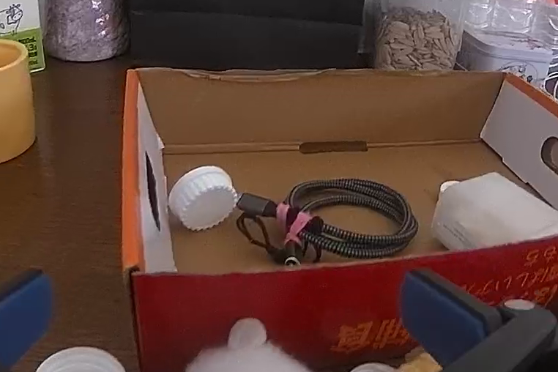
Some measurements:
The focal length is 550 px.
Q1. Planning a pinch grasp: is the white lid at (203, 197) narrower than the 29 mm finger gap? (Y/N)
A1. N

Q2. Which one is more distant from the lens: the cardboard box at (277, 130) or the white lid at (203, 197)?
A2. the cardboard box

